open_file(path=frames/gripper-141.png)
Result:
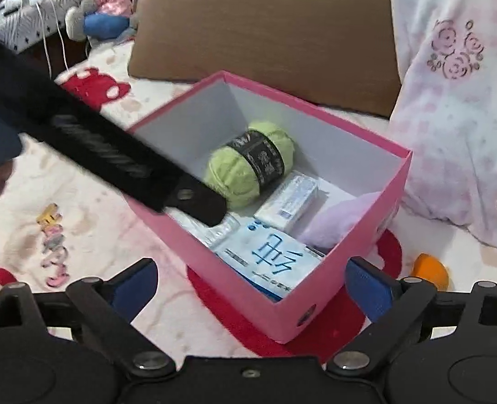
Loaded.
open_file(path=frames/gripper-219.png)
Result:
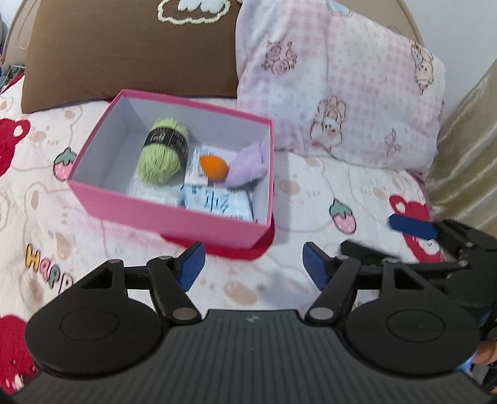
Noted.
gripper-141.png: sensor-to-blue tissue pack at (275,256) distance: 340 mm
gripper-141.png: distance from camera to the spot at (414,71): 356 mm
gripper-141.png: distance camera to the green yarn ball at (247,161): 382 mm
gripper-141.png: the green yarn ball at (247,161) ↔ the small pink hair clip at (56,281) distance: 281 mm
